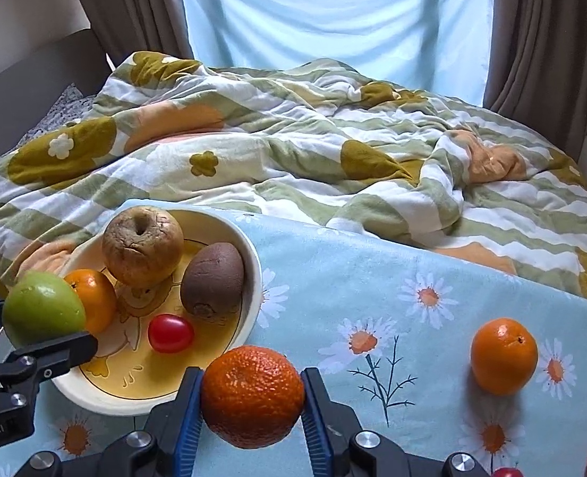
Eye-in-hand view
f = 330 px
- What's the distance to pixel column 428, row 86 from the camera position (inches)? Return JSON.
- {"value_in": 48.6}
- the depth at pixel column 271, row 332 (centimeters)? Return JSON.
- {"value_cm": 24.5}
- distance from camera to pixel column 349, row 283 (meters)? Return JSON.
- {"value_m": 0.275}
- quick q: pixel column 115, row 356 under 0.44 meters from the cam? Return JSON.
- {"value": true}
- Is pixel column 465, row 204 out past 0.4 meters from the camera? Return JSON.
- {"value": true}
